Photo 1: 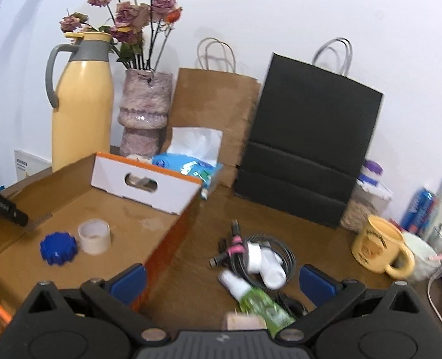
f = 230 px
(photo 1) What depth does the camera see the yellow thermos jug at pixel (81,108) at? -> Its depth is about 382 mm.
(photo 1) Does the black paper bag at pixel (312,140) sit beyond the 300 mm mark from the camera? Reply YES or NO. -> YES.
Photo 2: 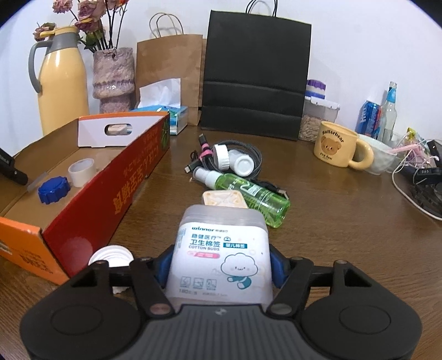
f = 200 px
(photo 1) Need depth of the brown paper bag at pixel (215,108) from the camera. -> The camera is 546 mm from the brown paper bag at pixel (215,108).
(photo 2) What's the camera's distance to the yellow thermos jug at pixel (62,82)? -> Looks like 299 mm.
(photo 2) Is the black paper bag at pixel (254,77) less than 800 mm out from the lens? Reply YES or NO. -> YES.
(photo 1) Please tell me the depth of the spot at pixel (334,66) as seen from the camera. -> It's 497 mm away.
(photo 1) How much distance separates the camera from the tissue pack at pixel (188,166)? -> Around 479 mm.
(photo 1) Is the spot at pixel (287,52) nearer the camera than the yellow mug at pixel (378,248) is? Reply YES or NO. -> NO.
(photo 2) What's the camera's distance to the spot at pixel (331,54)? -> It's 447 mm away.
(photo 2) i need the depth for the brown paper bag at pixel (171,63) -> Roughly 465 mm.
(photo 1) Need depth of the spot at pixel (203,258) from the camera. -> Around 318 mm.
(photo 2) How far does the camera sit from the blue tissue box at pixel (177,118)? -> It's roughly 438 mm from the lens.
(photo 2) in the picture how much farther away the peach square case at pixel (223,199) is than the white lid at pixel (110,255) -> 53 mm behind.
